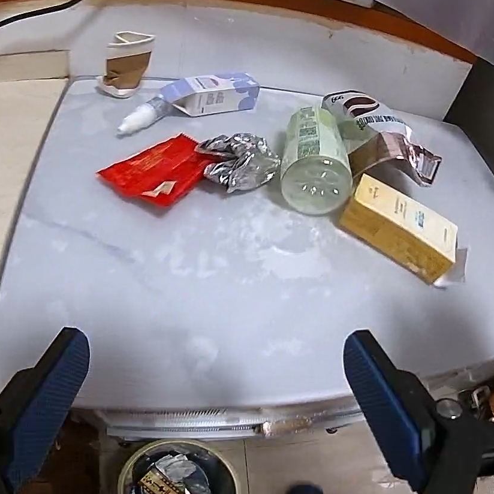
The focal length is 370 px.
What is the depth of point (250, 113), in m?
0.447
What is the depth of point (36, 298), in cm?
27.1
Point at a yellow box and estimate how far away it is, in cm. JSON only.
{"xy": [402, 228], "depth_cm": 30.5}
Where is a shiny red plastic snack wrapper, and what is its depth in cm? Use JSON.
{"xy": [159, 174], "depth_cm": 34.4}
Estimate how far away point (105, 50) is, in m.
0.419
